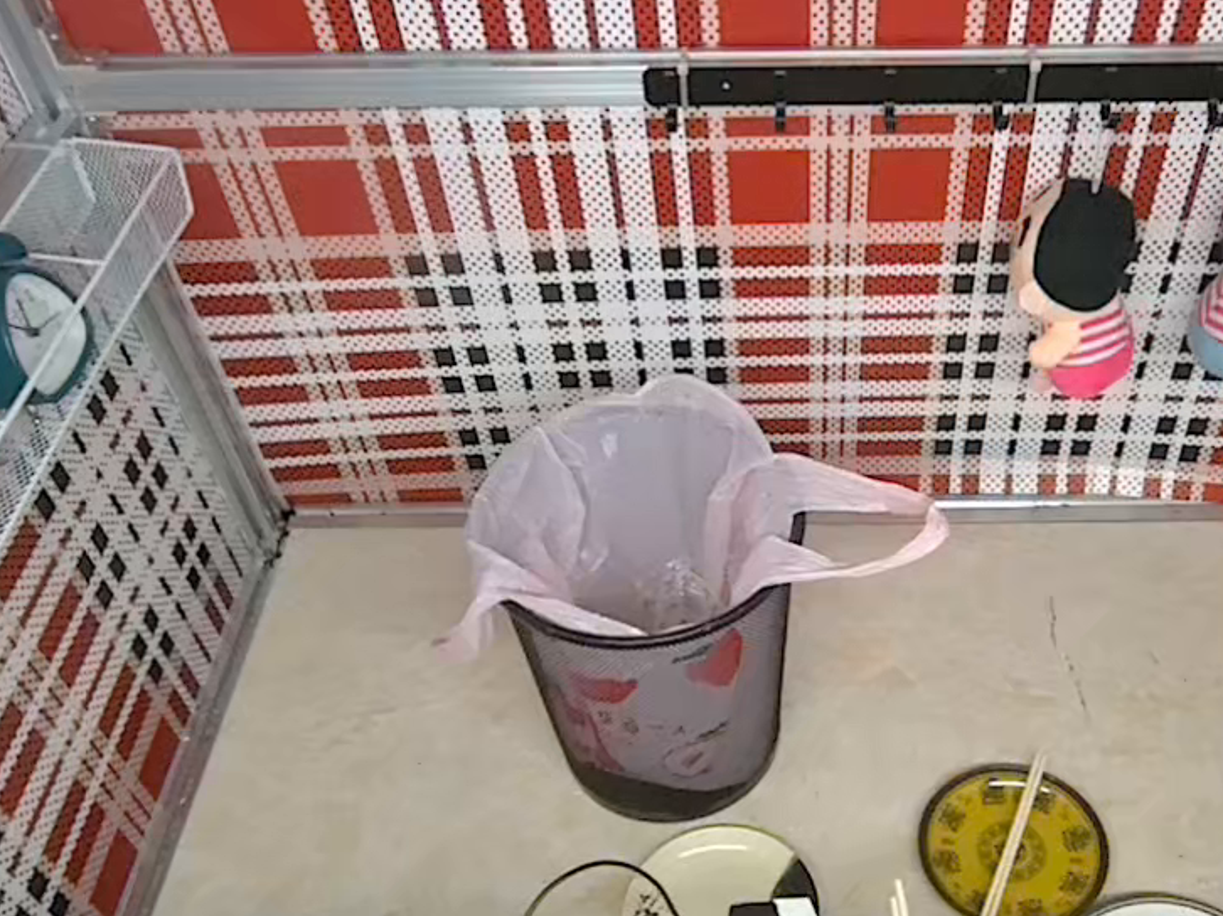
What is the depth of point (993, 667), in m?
1.12
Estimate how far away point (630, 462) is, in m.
0.95
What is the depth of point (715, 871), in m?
0.98
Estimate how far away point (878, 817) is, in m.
1.02
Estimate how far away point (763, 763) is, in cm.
103.7
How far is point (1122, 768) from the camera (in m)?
1.05
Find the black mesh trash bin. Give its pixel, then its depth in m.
(654, 723), 0.888 m
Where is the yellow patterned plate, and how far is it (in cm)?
(1058, 868), 98.2 cm
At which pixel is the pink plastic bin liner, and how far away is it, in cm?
(662, 502), 96.0 cm
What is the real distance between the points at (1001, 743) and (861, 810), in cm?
14.0
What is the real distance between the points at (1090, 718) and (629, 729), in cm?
42.2
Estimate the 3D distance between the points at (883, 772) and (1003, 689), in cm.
14.1
